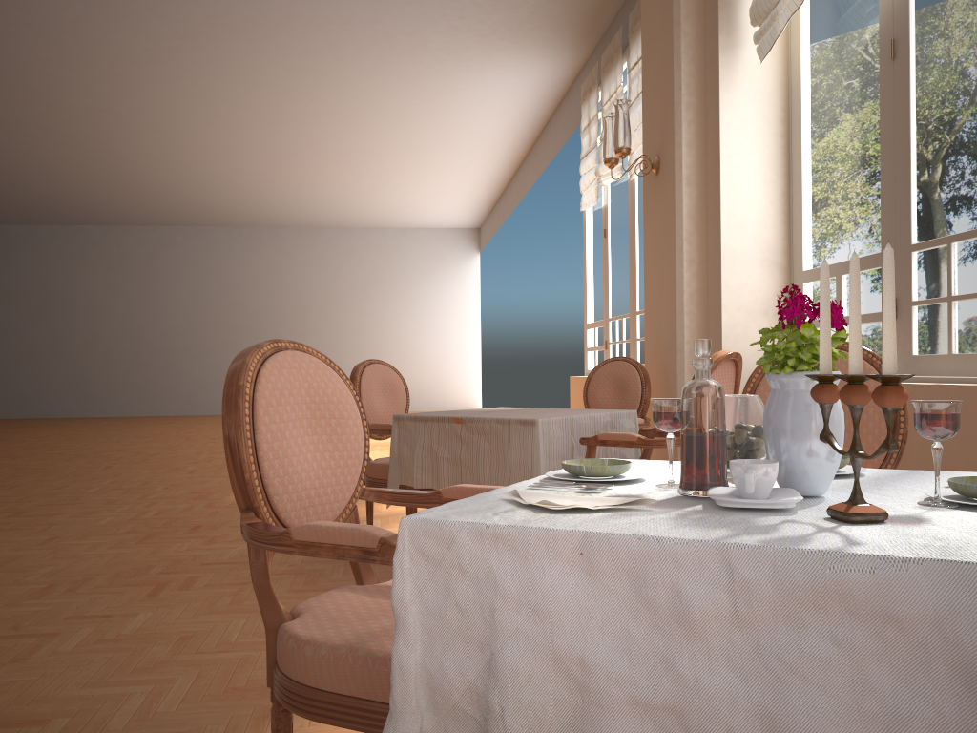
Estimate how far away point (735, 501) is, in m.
1.113
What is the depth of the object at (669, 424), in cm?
129.7
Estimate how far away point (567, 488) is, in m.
1.290
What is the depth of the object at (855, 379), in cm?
101.3
